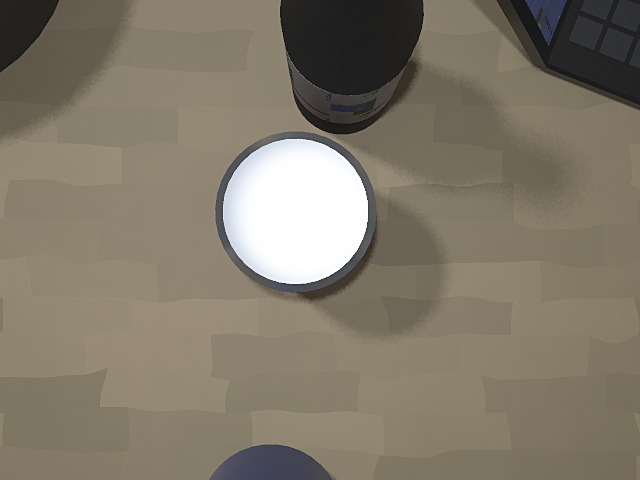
How far off is the can seen at (295, 211) from whoever took this picture (centimetres)?

33.4 centimeters

Along the viewing direction, how far away is the spot at pixel (625, 96) (centimetres)?

43.4 centimeters

Could you estimate how far the spot at pixel (294, 134) is from the camera (centimetres)?

33.7 centimeters

Tell me the distance between the can seen at (295, 211) and the spot at pixel (231, 236). (Unit: centimetres)

3.1 centimeters

How far back from the lens is the spot at pixel (142, 363) (centimetres)?

44.3 centimeters

Say which is nearer to the lens: the spot at pixel (579, 71) or the spot at pixel (231, 236).

The spot at pixel (231, 236)

please estimate depth for the spot at pixel (301, 193)
(Unit: centimetres)

33.4 centimeters

